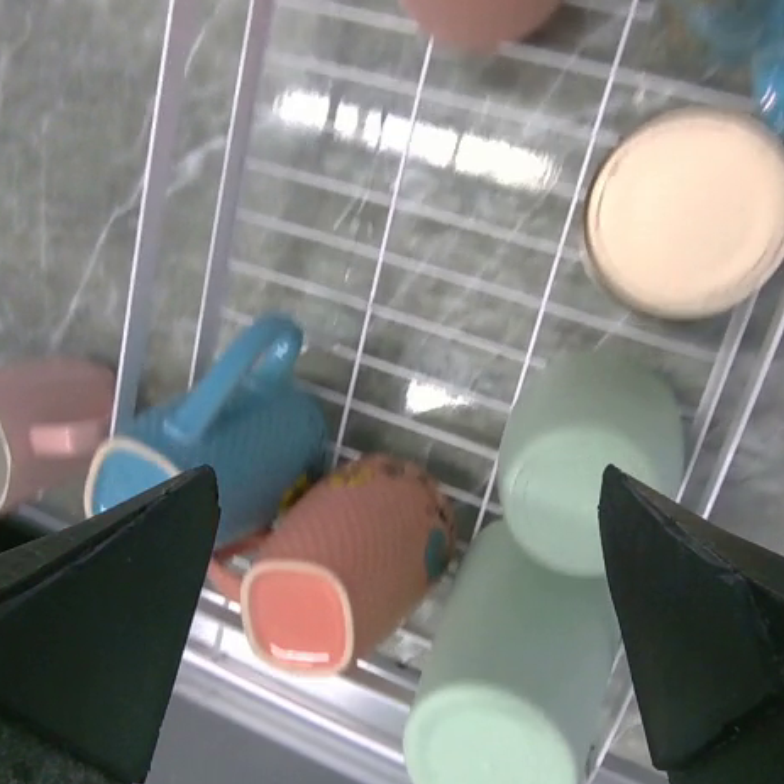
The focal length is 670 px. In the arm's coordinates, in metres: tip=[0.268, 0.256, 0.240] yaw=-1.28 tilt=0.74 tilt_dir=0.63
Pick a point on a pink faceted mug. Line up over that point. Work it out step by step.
Pink faceted mug: pixel (364, 546)
Spot straight below the gripper: (546, 361)
Offset right in the image ≈ -0.055 m
Offset up in the image ≈ -0.063 m
Image right, in the arm's axes = (cos(yaw), sin(yaw)) = (cos(-1.28), sin(-1.28)) = (0.287, -0.958)
Image up, in the arm's axes = (-sin(yaw), cos(yaw)) = (0.958, 0.287)
Move = offset right × image right + offset up × image up = -0.055 × (0.287, -0.958) + (-0.063) × (0.958, 0.287) = (-0.076, 0.035) m
Goal = tip + move = (0.268, 0.256) + (-0.076, 0.035) = (0.192, 0.291) m
Length of the move = √((-0.076)² + 0.035²) = 0.084 m
Lined up to begin with (within 0.02 m)? 0.084 ≥ 0.02, so no
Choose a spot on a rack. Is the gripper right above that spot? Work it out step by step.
Rack: pixel (424, 219)
Spot straight below the gripper: (546, 361)
Offset right in the image ≈ -0.069 m
Offset up in the image ≈ 0.077 m
Image right, in the arm's axes = (cos(yaw), sin(yaw)) = (cos(-1.28), sin(-1.28)) = (0.287, -0.958)
Image up, in the arm's axes = (-sin(yaw), cos(yaw)) = (0.958, 0.287)
Move = offset right × image right + offset up × image up = -0.069 × (0.287, -0.958) + 0.077 × (0.958, 0.287) = (0.054, 0.088) m
Goal = tip + move = (0.268, 0.256) + (0.054, 0.088) = (0.322, 0.344) m
Length of the move = √(0.054² + 0.088²) = 0.103 m
Lined up (within 0.02 m)? 0.103 ≥ 0.02, so no
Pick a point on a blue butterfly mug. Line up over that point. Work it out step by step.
Blue butterfly mug: pixel (248, 424)
Spot straight below the gripper: (546, 361)
Offset right in the image ≈ -0.122 m
Offset up in the image ≈ -0.020 m
Image right, in the arm's axes = (cos(yaw), sin(yaw)) = (cos(-1.28), sin(-1.28)) = (0.287, -0.958)
Image up, in the arm's axes = (-sin(yaw), cos(yaw)) = (0.958, 0.287)
Move = offset right × image right + offset up × image up = -0.122 × (0.287, -0.958) + (-0.020) × (0.958, 0.287) = (-0.054, 0.111) m
Goal = tip + move = (0.268, 0.256) + (-0.054, 0.111) = (0.214, 0.367) m
Length of the move = √((-0.054)² + 0.111²) = 0.123 m
Lined up to begin with (within 0.02 m)? 0.123 ≥ 0.02, so no
